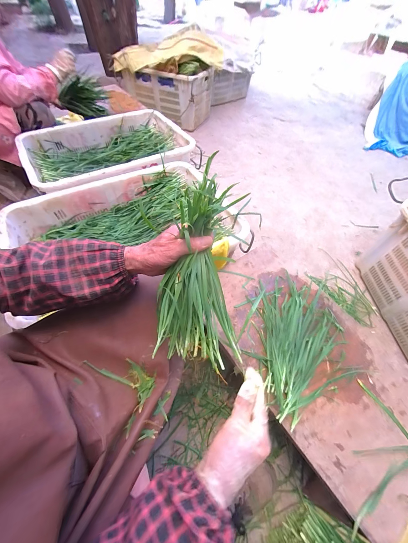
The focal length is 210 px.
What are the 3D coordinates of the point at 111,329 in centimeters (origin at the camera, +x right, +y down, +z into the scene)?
(-18.9, 11.8, 41.9)

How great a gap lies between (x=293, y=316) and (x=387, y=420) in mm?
287

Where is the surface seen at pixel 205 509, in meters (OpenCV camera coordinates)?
(0.002, 0.253, 0.218)

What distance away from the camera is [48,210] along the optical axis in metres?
0.696

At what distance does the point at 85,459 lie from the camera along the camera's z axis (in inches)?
11.93

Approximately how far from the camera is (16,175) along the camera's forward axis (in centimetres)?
103.1

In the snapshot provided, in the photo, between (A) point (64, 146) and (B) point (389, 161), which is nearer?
(A) point (64, 146)

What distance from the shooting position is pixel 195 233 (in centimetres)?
31.7

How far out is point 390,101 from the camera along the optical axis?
1.690 meters

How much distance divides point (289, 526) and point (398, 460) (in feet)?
1.124

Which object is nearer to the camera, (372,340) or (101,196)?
(372,340)

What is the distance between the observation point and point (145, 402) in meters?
0.385

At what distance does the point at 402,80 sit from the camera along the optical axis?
1600 mm

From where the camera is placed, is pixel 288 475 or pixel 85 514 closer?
pixel 85 514

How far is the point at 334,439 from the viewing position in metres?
0.437

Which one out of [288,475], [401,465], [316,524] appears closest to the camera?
[401,465]

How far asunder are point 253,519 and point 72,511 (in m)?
0.542

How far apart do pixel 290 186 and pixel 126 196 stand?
3.673 ft

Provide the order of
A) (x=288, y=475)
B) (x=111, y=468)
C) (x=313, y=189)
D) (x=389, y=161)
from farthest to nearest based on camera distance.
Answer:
(x=389, y=161), (x=313, y=189), (x=288, y=475), (x=111, y=468)

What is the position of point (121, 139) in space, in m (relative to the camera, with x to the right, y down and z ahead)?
(-0.428, -0.683, 1.063)

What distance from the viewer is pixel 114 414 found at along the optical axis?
0.336 metres

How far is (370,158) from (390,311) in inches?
56.14

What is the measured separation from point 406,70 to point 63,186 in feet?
8.353
